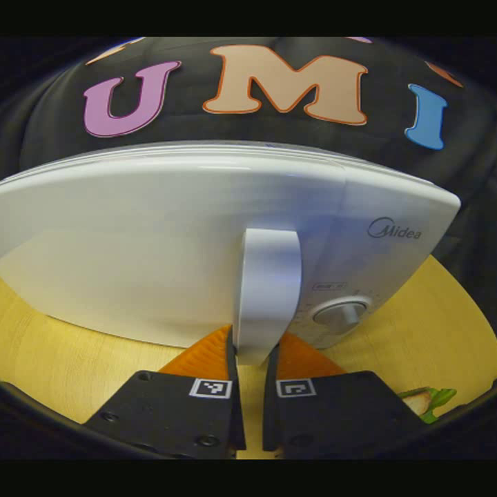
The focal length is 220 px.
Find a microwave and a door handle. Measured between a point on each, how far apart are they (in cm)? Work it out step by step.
Microwave: at (142, 235), depth ≈ 10.2 cm
Door handle: at (266, 290), depth ≈ 8.5 cm
Offset across the image ≈ 6.7 cm
Depth offset = 10.2 - 8.5 = 1.7 cm
Distance = sqrt(offset across the image^2 + depth offset^2) = sqrt(6.7^2 + 1.7^2) = 6.9 cm
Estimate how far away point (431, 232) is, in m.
0.101
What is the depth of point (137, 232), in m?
0.101
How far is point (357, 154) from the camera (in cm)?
43.0
